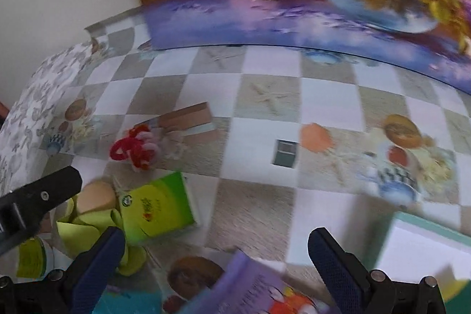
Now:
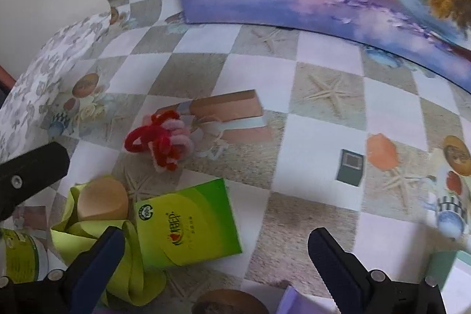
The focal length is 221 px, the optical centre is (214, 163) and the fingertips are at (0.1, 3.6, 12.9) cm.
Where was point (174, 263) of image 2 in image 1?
[148, 235]
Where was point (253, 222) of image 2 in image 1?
[207, 202]
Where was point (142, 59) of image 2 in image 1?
[120, 84]
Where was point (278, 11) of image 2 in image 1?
[227, 32]
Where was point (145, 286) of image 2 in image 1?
[129, 259]
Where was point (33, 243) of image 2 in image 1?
[41, 241]
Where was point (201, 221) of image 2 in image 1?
[165, 203]
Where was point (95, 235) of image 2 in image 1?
[91, 224]
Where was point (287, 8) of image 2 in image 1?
[234, 28]
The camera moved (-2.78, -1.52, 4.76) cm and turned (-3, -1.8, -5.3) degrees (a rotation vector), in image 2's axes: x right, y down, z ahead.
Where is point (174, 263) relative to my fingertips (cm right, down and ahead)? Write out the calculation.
Same point in image 1: (148, 235)
Lens distortion: noticeable, but triangulation still works here
With the camera's turn undone = (148, 235) rotated by (3, 1.8, 5.3) degrees = (151, 216)
Disparity in y = 216 - 263 = -47 px
Pixels from centre = 216 - 163 = 53 px
Depth = (focal length · move down - pixels from centre · move ahead) / disparity = (221 · (-1.52) - 53 · 4.76) / (-47) = (-335.92 - 252.28) / (-47) = -588.2 / (-47) = 12.5 cm
Right of the camera ≈ -2.4 cm
Down from the camera ≈ 6.2 cm
From the fingertips = (right, down, depth) - fingertips = (-2.4, 6.2, 12.5) - (0.1, 3.6, 12.9) = (-2.5, 2.6, -0.4) cm
Is that point where the fingertips would close? no
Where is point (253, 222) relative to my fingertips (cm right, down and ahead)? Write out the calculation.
Same point in image 1: (207, 202)
Lens distortion: small
With the camera's turn undone = (207, 202) rotated by (3, 1.8, 5.3) degrees = (211, 190)
Disparity in x = 211 - 253 = -42 px
Pixels from centre = 211 - 214 = -3 px
Depth = (focal length · move right - pixels from centre · move ahead) / disparity = (221 · (-2.78) - (-3) · 4.76) / (-42) = (-614.38 - (-14.28)) / (-42) = -600.1 / (-42) = 14.3 cm
Right of the camera ≈ 2.6 cm
Down from the camera ≈ 4.0 cm
From the fingertips = (right, down, depth) - fingertips = (2.6, 4.0, 14.3) - (0.1, 3.6, 12.9) = (2.5, 0.4, 1.4) cm
Is that point where the fingertips would close? maybe
